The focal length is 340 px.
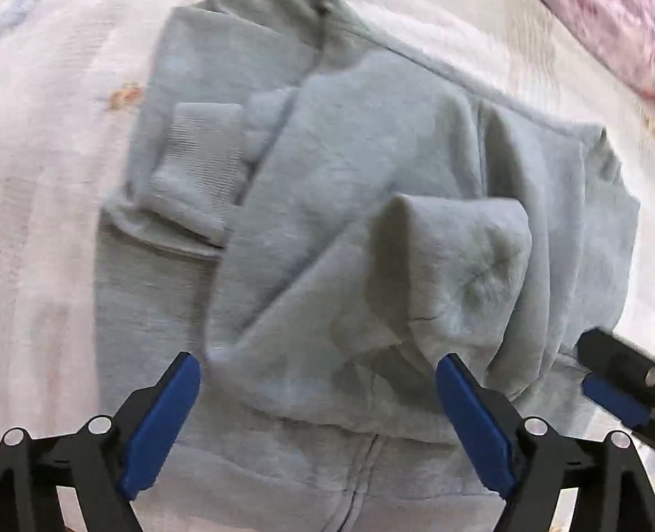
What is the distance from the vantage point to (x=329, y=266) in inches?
8.13

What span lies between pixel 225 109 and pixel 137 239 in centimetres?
12.1

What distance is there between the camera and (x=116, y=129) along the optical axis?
246mm

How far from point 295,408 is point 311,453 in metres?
0.058

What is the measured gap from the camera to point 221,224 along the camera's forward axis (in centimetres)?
22.6

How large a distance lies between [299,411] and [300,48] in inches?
11.29

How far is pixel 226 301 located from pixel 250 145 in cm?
11.4

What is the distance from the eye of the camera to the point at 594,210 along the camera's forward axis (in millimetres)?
279

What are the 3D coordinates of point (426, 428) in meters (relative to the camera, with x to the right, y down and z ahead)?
(0.075, 0.122, 0.224)

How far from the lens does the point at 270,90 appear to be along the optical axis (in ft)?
0.778

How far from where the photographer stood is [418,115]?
23.1 cm

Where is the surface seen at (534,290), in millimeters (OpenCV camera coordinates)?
(152, 18, 211)

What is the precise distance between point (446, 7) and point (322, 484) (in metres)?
0.482

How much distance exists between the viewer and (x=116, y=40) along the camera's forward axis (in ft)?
0.805

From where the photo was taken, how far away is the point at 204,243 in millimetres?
233

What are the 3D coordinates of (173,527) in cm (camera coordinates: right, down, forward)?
(-15.7, 27.0, 23.9)

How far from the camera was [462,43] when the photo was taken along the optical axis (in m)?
0.263

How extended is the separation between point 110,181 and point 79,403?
216 mm
